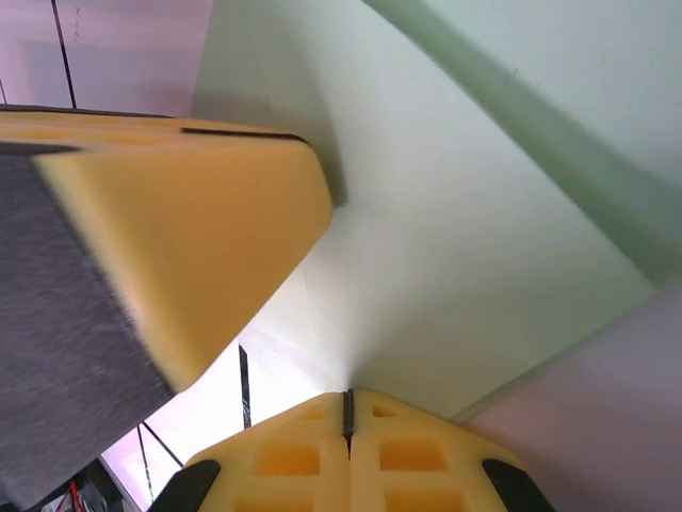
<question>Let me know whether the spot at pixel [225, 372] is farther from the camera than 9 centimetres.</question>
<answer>yes</answer>
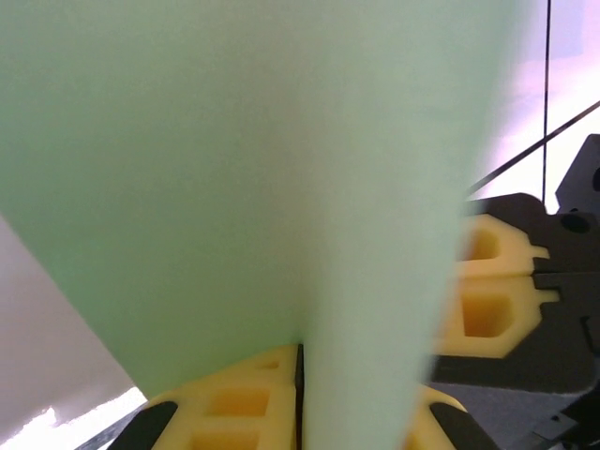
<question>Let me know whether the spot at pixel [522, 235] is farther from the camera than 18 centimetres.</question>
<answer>no</answer>
